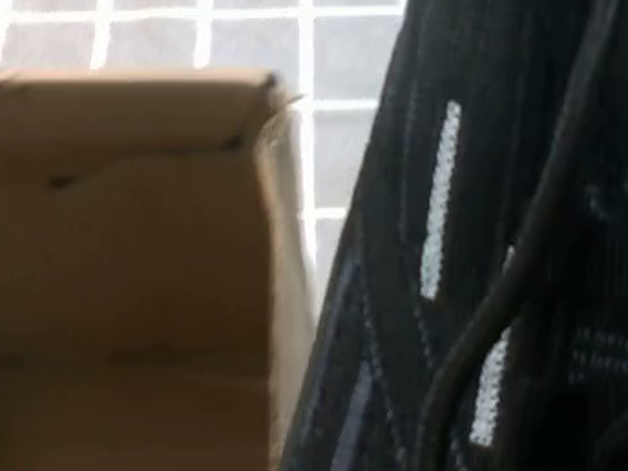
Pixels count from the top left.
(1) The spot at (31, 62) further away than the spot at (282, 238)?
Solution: Yes
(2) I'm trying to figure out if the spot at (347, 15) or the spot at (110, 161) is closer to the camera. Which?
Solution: The spot at (110, 161)
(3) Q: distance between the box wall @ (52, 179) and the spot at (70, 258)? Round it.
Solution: 3 centimetres
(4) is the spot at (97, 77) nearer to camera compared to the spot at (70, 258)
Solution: Yes
